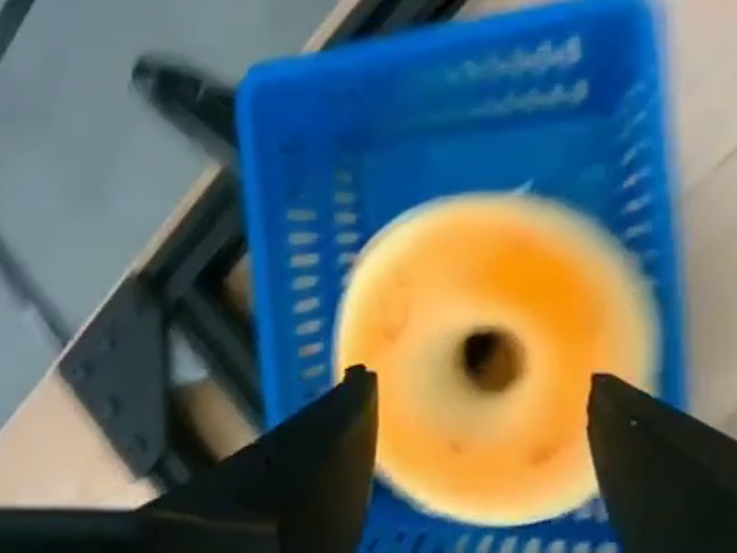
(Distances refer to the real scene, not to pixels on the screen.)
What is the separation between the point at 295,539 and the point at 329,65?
0.132 m

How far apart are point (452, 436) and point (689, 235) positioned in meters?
0.103

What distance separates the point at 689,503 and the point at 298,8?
1.239 meters

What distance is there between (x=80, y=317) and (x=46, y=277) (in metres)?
0.139

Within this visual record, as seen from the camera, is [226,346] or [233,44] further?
[233,44]

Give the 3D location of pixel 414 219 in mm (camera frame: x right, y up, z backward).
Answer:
(12, 14, -148)

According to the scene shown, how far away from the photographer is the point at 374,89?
0.173 metres

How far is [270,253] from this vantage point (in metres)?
0.175

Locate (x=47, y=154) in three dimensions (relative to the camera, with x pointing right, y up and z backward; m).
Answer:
(-0.746, 0.285, -1.452)

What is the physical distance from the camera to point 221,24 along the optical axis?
4.067 feet

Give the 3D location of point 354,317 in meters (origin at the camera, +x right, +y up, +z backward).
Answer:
(-0.003, -0.011, -0.154)

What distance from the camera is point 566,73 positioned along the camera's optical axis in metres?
0.159

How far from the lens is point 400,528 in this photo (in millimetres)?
180

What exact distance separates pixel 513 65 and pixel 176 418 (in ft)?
0.627

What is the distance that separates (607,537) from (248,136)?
15.5cm

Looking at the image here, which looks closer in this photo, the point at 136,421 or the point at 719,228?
the point at 719,228

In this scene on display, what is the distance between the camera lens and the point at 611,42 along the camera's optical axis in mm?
141

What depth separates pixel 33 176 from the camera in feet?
4.838

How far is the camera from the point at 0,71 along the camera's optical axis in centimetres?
150.3

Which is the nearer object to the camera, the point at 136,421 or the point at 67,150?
the point at 136,421

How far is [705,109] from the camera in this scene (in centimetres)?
17.5

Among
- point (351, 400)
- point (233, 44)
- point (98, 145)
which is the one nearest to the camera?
point (351, 400)

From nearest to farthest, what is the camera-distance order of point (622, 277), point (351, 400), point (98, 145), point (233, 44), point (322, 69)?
point (351, 400) < point (622, 277) < point (322, 69) < point (233, 44) < point (98, 145)
